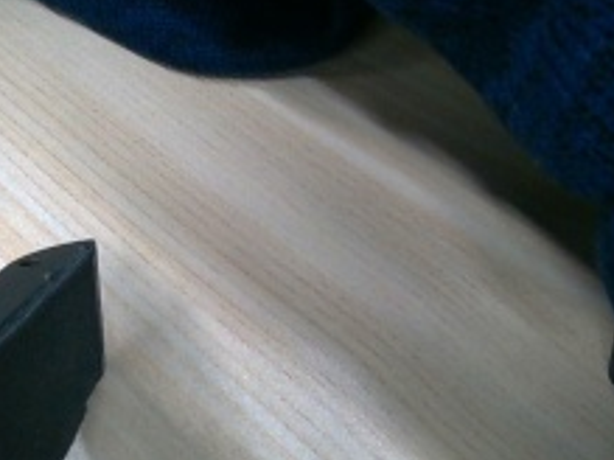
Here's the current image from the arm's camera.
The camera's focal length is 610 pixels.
Q1. I want to know how far the surface at (164, 337) is from the camera. Report lengths in cm.
A1. 10.5

Q2. Please give distance of the surface at (410, 413) from the surface at (433, 318). Report lengths in cm.
A2. 1.7

Q3. which of the surface at (242, 26) and the surface at (433, 318) does the camera see from farther away
A3. surface at (242, 26)

Q4. Which is more close to camera, the surface at (133, 368) or the surface at (385, 82)?
A4. surface at (133, 368)

Q5. Not the pixel distance, the real one: how far is the surface at (164, 337) from the surface at (133, 368), in cm?
A5. 0.7

Q6. What depth does the camera see the surface at (506, 200) at, in cm?
A6. 11.9

Q7. I'm wondering how far the surface at (506, 200) is from the surface at (242, 26). Report lengths in cm.
A7. 6.7

